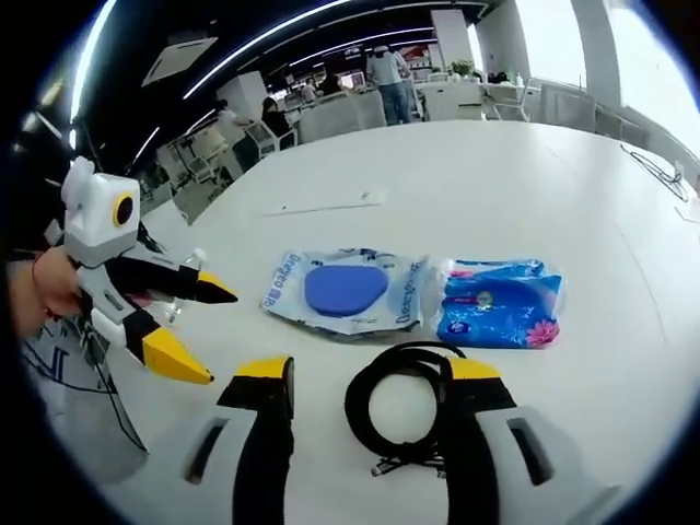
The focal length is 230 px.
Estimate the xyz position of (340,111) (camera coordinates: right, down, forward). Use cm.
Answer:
(-10.0, -70.0, 96.5)

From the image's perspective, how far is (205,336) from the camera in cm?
28.7

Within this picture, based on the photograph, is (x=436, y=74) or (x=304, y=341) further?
(x=436, y=74)

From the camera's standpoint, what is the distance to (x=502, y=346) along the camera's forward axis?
17.7 cm

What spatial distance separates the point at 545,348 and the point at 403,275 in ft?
0.60

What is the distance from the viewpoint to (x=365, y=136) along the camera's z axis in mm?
809

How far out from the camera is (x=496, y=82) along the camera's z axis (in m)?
1.98

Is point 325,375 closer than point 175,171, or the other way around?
point 325,375

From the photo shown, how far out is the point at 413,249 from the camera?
307mm

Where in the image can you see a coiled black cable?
(400,407)

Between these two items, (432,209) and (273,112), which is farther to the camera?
(273,112)

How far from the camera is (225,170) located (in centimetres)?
379.3

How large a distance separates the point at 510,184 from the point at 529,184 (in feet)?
0.15

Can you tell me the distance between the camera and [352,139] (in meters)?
0.81

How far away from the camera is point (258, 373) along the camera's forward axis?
3.25 inches

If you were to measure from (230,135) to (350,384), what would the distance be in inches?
155.49

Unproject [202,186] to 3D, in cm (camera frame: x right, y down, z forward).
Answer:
(-329.3, -142.5, 383.1)

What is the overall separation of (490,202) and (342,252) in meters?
0.26
